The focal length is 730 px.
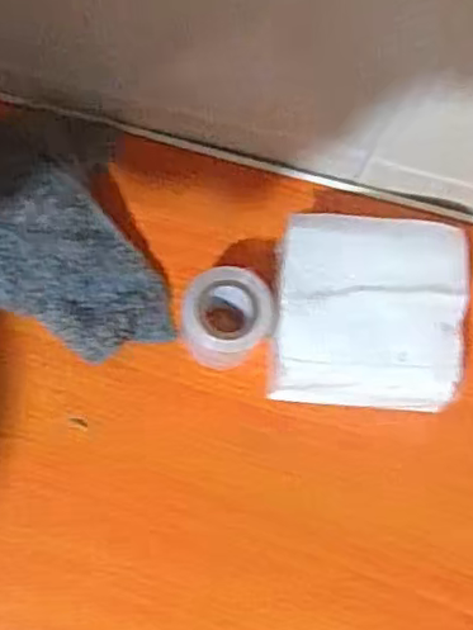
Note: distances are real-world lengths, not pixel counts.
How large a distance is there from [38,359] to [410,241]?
207 millimetres

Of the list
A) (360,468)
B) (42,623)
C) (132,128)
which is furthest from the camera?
(132,128)

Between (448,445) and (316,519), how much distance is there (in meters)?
0.085

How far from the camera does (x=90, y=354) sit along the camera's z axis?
0.378 meters

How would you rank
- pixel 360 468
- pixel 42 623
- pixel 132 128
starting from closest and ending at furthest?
pixel 42 623 → pixel 360 468 → pixel 132 128

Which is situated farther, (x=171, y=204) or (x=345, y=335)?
(x=171, y=204)

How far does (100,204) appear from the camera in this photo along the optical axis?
0.404 meters

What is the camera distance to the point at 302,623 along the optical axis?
0.370 m

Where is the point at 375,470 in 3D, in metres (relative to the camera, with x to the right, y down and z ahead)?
(0.075, 0.085, 0.397)

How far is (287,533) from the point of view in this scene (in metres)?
0.381

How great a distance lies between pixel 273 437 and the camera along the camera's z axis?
394mm

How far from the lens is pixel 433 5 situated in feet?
1.035

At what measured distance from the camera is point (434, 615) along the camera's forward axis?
1.235 ft

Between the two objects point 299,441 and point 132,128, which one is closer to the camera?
point 299,441

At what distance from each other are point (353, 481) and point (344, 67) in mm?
211

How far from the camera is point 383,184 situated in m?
0.437

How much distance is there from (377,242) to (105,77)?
0.575ft

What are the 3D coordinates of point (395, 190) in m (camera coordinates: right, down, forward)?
(0.092, -0.072, 0.441)

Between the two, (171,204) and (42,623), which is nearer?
(42,623)

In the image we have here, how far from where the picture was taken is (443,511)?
1.296ft

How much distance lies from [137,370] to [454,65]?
21.6cm

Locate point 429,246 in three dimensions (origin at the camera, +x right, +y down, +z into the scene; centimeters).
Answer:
(9.9, -3.5, 38.6)

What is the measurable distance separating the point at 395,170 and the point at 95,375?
204mm
